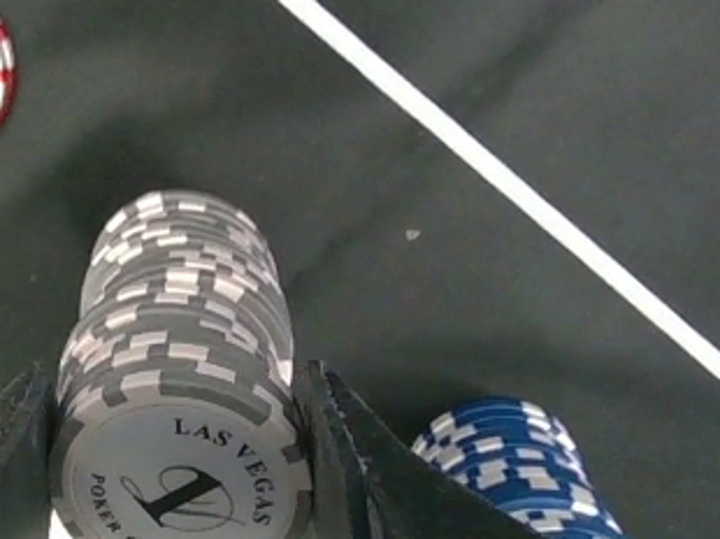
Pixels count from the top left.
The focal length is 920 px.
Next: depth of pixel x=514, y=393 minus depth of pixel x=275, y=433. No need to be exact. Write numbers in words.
nine centimetres

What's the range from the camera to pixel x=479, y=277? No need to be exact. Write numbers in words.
twenty-one centimetres

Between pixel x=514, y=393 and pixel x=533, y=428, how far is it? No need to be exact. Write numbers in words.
one centimetre

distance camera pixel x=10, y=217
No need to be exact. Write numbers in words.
nineteen centimetres

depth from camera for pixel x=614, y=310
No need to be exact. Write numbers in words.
twenty-one centimetres

